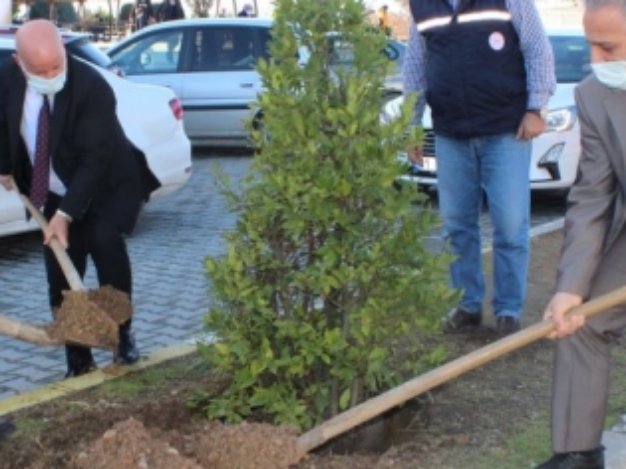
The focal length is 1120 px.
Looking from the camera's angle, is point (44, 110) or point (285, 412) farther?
point (44, 110)

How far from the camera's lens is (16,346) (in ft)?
19.6

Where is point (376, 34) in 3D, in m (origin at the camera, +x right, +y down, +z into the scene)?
(0.23, -0.73, 4.11)

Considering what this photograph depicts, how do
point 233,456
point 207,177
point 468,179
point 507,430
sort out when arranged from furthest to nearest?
1. point 207,177
2. point 468,179
3. point 507,430
4. point 233,456

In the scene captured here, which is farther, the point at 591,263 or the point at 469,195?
the point at 469,195

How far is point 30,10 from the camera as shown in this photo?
114ft

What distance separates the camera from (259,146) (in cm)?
416

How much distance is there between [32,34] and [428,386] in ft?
7.84

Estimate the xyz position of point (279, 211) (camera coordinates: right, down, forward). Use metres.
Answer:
(-0.12, -0.08, 4.10)

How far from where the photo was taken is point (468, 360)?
3.74 meters

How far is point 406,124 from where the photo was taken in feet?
13.5

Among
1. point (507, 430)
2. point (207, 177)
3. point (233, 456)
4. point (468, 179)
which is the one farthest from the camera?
point (207, 177)

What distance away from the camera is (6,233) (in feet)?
26.2

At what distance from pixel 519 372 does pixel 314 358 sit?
1.46m

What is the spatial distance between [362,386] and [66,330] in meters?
1.18

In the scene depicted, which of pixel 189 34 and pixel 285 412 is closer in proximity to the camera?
pixel 285 412

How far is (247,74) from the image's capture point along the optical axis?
13400mm

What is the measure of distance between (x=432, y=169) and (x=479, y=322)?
4509 millimetres

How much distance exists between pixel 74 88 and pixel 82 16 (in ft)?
136

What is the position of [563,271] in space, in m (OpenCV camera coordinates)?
(0.84, 0.12, 3.81)

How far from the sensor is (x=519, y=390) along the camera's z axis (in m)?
5.00

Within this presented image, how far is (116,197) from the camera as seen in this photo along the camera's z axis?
5218 mm

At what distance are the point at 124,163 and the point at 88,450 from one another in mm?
1856
